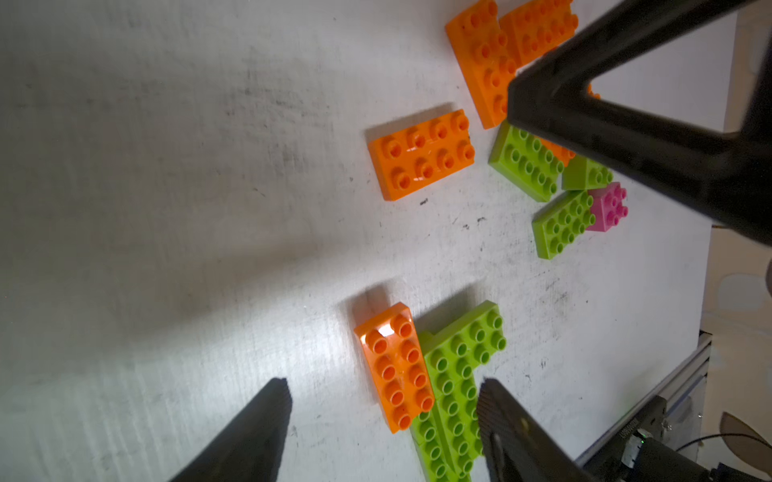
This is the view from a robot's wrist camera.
Input: Suppose the pink brick at (x=609, y=211) gets flicked horizontally so it crosses the whole picture before leaving. Does it go right or left?
Options: right | left
Output: left
Input: If the robot turned its wrist camera as little as possible so that the small green brick at (x=585, y=174) ended up dead centre, would it turn left or right?
Options: left | right
Output: right
